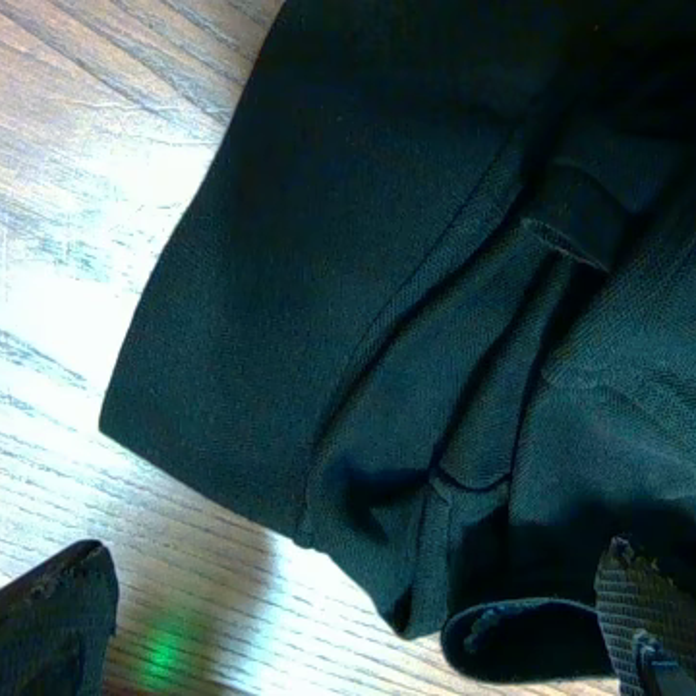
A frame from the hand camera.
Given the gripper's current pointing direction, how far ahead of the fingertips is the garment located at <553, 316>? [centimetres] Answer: 6.6 cm.
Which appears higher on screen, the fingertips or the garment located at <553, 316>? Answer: The garment located at <553, 316>.
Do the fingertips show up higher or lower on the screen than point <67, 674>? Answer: Higher.
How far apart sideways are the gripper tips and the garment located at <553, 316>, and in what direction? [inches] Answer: Right 1.9 in.
